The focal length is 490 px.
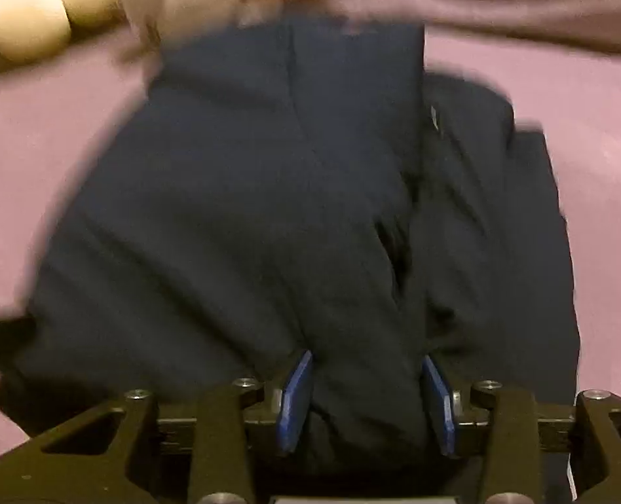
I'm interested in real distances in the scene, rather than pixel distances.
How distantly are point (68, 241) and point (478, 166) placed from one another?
0.200 meters

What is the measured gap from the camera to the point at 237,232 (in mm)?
188

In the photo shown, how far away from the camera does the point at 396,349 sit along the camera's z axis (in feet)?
0.495

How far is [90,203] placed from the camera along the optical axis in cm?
21.7

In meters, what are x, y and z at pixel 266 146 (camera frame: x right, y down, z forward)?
(-0.020, -0.047, 0.217)

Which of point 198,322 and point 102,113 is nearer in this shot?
point 198,322

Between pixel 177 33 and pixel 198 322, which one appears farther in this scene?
pixel 177 33

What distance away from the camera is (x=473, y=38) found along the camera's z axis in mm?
584

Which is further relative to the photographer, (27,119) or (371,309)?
(27,119)

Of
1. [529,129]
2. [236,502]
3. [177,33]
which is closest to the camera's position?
[236,502]

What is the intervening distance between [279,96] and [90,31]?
72.3 cm

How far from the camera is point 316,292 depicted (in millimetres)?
165

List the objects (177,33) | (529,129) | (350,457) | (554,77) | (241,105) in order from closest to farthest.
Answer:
(350,457) → (241,105) → (529,129) → (554,77) → (177,33)

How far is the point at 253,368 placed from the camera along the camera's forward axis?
16.8 centimetres

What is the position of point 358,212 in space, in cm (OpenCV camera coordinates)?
(1.7, -1.4, 17.3)

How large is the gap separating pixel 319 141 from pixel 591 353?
0.637ft

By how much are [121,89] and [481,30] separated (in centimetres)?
48.2

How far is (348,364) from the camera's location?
153 millimetres

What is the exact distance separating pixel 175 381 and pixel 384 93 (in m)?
0.177

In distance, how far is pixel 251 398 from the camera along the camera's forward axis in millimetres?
101

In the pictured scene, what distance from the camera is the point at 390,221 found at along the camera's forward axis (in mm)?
179

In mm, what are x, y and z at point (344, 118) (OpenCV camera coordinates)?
(16, -65, 231)

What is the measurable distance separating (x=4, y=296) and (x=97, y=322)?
0.706ft
